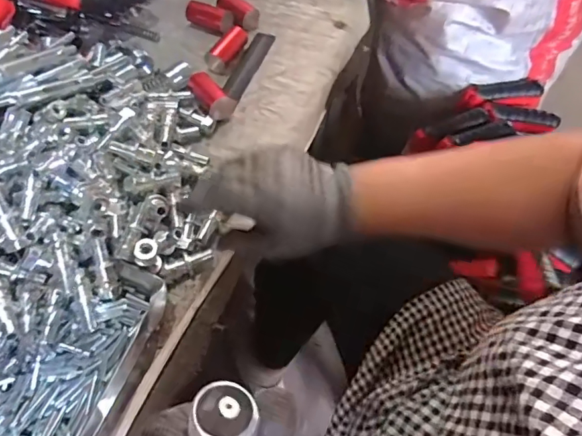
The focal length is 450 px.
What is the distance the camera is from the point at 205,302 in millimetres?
400

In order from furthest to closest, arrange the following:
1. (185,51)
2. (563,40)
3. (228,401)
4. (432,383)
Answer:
(563,40) > (185,51) > (432,383) > (228,401)

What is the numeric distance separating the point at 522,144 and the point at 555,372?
21.6cm

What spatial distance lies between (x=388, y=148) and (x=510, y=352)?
85.6 centimetres

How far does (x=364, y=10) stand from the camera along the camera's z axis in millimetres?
645

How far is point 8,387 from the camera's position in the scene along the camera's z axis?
34.3 centimetres

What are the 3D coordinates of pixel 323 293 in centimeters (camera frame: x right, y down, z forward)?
(5.2, 12.6, 78.1)

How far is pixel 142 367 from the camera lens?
0.370 m

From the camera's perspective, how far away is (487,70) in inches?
29.93

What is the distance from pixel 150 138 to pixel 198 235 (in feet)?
0.371

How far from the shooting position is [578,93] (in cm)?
166.0

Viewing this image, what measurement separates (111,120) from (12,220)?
0.145 meters

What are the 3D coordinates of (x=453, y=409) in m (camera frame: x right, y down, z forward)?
(0.100, 0.118, 0.301)

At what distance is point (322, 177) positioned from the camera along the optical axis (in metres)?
0.355

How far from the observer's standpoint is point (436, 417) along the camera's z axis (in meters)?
0.338

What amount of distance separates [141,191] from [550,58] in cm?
71.0

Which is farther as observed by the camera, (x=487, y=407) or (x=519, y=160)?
(x=519, y=160)

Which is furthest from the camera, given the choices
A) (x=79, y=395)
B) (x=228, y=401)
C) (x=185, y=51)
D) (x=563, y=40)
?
(x=563, y=40)

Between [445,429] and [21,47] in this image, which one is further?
[21,47]

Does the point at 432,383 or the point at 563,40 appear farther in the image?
the point at 563,40

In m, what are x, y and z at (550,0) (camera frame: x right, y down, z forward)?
(0.359, -0.305, 0.652)

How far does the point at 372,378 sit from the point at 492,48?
54.5cm

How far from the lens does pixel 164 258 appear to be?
40.3 cm
